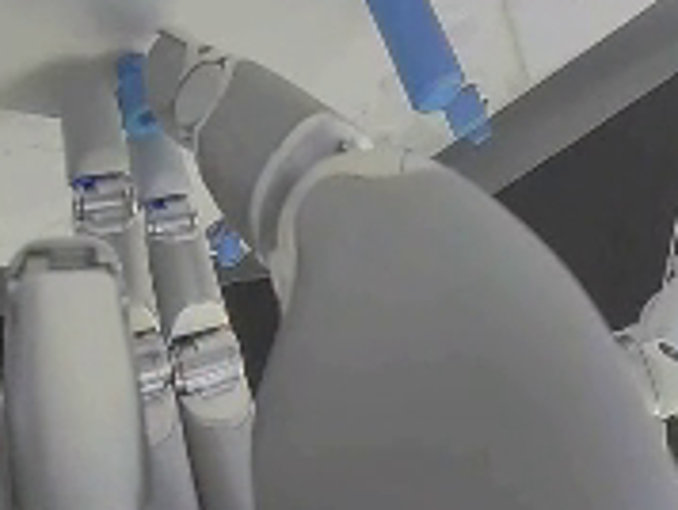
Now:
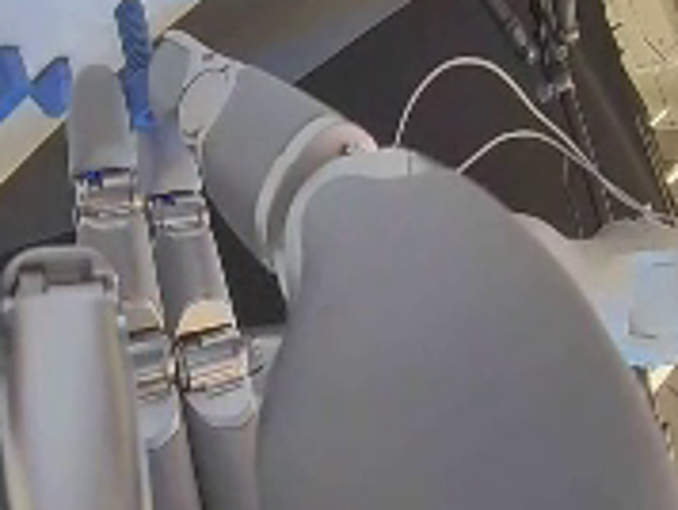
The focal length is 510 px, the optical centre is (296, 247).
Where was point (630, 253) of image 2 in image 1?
out of view
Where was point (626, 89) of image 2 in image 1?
out of view
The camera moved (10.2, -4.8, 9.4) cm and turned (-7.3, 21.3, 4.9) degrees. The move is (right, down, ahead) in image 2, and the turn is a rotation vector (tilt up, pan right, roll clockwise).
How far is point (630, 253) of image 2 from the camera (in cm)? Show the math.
In image 1: out of view, so can't triangulate
Estimated depth ~ 42.1 cm
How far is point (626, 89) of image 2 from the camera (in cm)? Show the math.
In image 1: out of view, so can't triangulate
Estimated depth ~ 134.6 cm
